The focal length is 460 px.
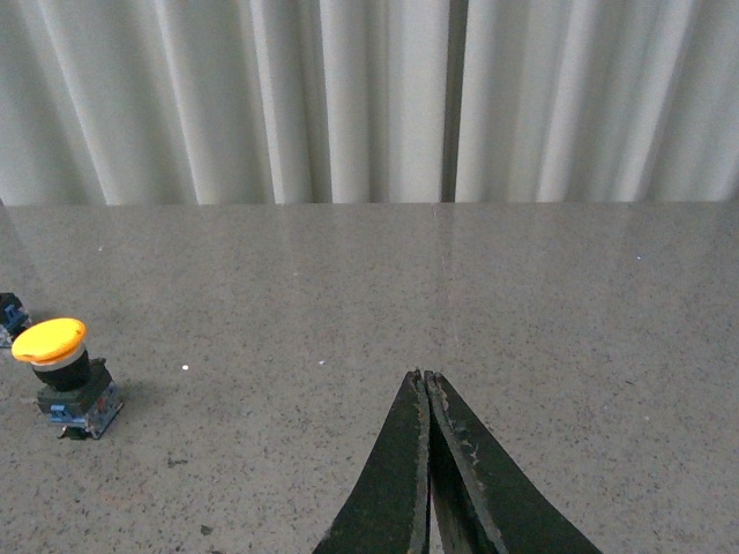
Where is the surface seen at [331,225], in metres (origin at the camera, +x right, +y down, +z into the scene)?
(-0.049, -0.074, 0.595)

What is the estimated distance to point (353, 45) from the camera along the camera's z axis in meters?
0.565

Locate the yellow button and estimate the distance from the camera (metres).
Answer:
(60, 375), 0.274 metres

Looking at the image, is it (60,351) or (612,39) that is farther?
(612,39)

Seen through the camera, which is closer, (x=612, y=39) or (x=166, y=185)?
(x=612, y=39)

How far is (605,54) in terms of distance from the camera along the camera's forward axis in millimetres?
572

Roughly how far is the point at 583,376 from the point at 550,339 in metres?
0.047

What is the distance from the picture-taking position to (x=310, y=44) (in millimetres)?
579

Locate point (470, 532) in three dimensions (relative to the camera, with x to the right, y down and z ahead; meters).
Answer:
(0.015, 0.036, 0.066)

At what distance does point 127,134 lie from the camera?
638 mm

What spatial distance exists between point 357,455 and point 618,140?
58.2 centimetres

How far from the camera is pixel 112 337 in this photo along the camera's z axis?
0.398 meters

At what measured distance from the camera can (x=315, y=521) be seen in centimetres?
25.5

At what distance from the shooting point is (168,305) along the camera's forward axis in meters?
0.439

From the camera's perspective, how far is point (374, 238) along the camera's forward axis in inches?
22.17

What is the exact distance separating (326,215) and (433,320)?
0.271m

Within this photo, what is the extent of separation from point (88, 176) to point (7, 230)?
0.141m

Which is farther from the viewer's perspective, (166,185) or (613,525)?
(166,185)
